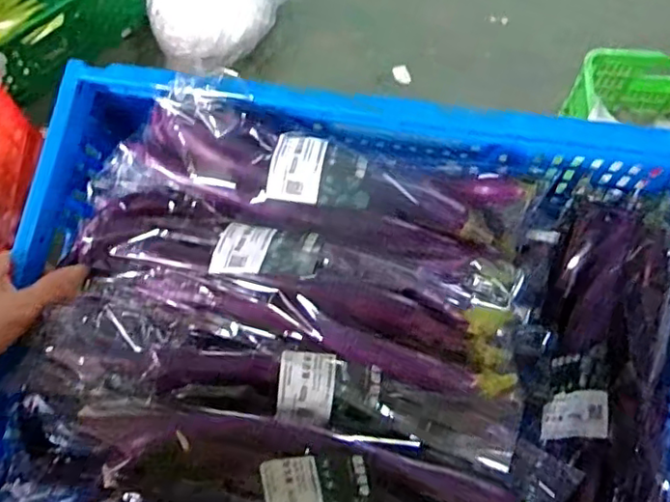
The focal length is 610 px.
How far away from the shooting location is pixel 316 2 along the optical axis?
206.7cm

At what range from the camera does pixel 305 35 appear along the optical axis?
1.992m

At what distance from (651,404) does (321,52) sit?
65.13 inches

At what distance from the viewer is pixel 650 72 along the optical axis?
5.192ft

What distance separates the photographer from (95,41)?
186.3 cm

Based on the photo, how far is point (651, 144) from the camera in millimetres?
448

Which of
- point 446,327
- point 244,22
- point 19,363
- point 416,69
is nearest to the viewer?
point 446,327

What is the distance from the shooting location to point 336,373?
0.448m

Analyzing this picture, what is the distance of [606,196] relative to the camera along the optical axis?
1.732ft

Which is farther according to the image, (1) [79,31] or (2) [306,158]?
(1) [79,31]

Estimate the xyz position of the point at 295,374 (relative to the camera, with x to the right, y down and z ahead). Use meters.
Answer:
(-0.029, 0.090, 0.445)

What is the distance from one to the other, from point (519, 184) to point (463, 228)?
6.0 centimetres

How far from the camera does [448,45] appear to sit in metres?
1.981

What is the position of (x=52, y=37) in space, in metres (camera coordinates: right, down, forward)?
(-0.829, -0.628, 1.780)

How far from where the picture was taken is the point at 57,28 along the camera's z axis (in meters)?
1.777

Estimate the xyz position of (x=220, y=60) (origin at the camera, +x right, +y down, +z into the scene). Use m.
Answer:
(-0.334, -0.557, 1.771)

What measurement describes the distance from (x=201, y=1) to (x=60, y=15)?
0.412 meters

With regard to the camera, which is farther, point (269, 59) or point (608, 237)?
point (269, 59)

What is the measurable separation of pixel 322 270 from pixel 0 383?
289mm

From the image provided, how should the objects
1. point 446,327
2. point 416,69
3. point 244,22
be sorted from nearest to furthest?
point 446,327 < point 244,22 < point 416,69

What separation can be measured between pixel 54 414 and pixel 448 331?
0.324 meters

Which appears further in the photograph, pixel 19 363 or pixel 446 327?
pixel 19 363

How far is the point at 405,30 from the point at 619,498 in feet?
5.841
